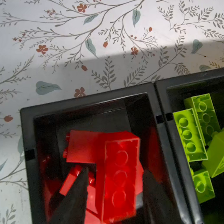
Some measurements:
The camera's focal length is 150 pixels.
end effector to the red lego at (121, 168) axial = 0.03 m.
